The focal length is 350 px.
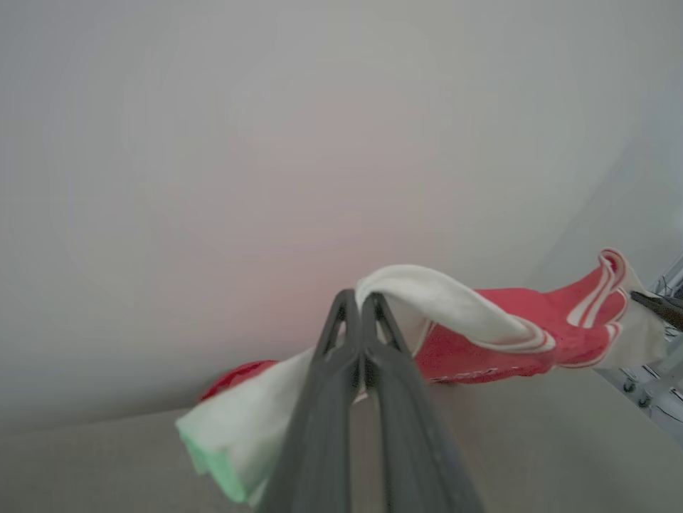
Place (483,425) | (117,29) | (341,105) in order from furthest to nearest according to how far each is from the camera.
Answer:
(483,425) > (341,105) > (117,29)

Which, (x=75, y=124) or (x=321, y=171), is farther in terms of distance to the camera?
(x=321, y=171)

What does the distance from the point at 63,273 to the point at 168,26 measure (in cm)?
21.4

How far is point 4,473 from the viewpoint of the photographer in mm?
237

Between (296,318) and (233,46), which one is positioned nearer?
(233,46)

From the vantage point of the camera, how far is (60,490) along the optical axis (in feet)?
0.780

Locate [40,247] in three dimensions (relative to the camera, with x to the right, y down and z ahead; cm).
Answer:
(-23.6, -0.7, 28.0)

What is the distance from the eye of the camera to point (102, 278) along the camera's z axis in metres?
0.311

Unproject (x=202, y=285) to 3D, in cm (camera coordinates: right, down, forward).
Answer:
(-13.6, 2.8, 35.0)

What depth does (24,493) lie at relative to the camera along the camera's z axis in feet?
0.756

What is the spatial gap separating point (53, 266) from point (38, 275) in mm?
15

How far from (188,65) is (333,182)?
0.144 metres

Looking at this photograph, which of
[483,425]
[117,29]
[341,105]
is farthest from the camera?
[483,425]

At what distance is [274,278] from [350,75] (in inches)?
8.27

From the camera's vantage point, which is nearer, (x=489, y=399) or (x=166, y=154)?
(x=166, y=154)

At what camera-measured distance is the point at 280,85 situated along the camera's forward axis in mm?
260

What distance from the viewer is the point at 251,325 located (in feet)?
1.320

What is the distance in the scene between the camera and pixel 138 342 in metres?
0.365

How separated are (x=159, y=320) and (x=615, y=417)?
676 millimetres

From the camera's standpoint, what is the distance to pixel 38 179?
24.9 cm

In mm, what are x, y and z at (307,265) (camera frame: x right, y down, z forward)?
(-36, 10, 378)

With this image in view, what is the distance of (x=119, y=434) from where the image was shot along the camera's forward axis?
283 millimetres

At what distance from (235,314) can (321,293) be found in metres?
0.097
